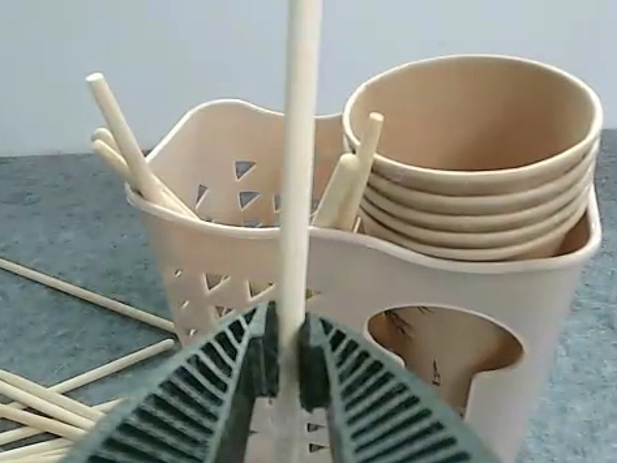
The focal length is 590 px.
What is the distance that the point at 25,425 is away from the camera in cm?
31.2

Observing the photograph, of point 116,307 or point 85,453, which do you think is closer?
point 85,453

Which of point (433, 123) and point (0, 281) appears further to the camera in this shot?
point (0, 281)

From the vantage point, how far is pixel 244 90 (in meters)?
0.523

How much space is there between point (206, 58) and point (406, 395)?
45.4cm

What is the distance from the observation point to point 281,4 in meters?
0.474

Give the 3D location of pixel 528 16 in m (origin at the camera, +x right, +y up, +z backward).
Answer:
(0.179, 0.175, -0.477)

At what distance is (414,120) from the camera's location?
8.56 inches

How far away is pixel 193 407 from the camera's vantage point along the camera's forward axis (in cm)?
9.8

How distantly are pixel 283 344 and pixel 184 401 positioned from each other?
0.112 ft

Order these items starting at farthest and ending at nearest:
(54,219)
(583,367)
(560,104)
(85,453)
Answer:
(54,219) → (583,367) → (560,104) → (85,453)

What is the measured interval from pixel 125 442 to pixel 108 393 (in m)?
0.257

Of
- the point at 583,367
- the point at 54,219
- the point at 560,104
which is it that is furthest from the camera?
the point at 54,219

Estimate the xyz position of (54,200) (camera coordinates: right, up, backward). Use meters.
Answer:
(-0.202, 0.025, -0.474)

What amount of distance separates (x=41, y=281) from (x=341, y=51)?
0.977 ft

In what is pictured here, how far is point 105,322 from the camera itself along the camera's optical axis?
36.5 cm

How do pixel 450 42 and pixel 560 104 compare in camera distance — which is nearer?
pixel 560 104

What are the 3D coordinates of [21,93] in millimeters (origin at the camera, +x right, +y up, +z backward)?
(-257, 124, -528)

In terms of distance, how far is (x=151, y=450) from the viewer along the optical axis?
86mm

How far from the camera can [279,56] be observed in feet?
1.654

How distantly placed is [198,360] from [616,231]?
38.0 cm

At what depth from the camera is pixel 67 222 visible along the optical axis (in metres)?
0.448

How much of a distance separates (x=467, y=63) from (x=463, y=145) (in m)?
0.032
